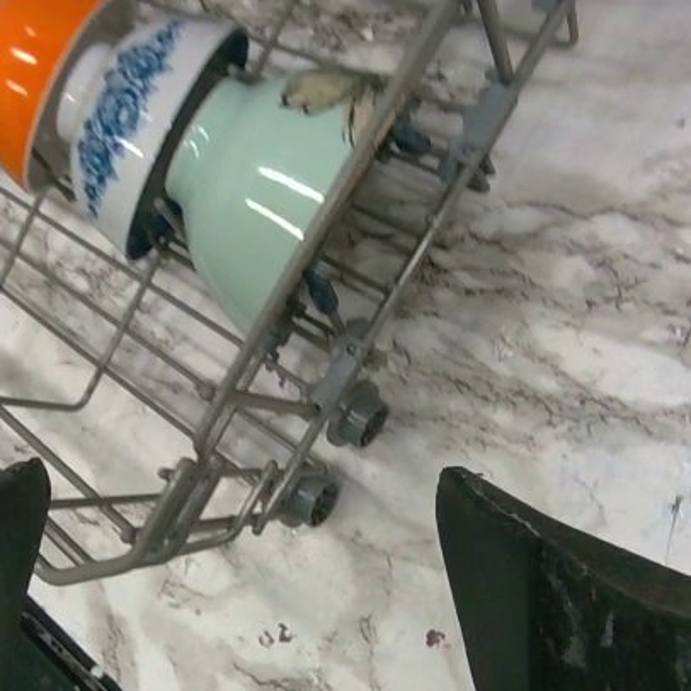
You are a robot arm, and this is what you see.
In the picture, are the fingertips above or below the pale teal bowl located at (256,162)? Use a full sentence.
The fingertips appear below the pale teal bowl located at (256,162) in the picture.
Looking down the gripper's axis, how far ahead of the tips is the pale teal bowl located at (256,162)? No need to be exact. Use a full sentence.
In the gripper's forward direction, the gap from the tips to the pale teal bowl located at (256,162) measures 5 inches.
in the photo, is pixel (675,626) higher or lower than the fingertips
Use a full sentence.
Pixel (675,626) is lower in the photo.
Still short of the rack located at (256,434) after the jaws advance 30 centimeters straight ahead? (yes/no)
No
